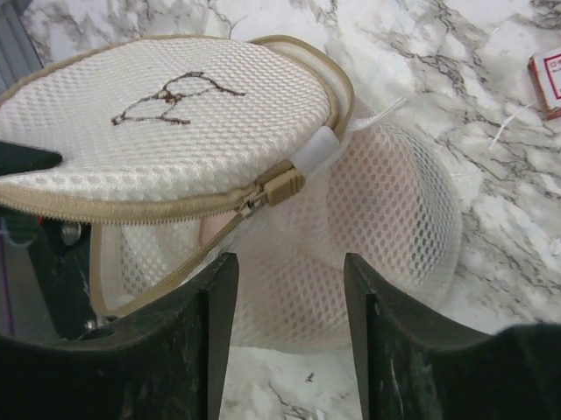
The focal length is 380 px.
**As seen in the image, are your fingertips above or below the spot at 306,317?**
Above.

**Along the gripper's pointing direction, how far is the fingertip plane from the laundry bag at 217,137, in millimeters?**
About 28 millimeters.

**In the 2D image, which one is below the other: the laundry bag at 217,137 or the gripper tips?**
The gripper tips.

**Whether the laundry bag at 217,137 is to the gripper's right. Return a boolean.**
False

